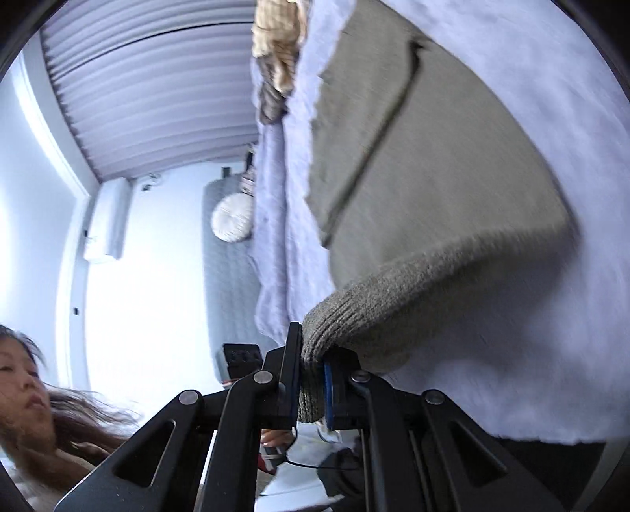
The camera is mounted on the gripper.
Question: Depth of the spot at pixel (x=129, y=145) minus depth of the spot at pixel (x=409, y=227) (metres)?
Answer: about 1.36 m

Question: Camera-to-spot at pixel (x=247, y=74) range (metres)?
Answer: about 1.37 m

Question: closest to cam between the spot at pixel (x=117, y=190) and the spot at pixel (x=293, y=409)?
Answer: the spot at pixel (x=293, y=409)

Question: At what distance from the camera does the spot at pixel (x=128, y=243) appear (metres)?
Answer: about 1.77 m

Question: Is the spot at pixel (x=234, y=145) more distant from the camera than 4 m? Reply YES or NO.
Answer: NO

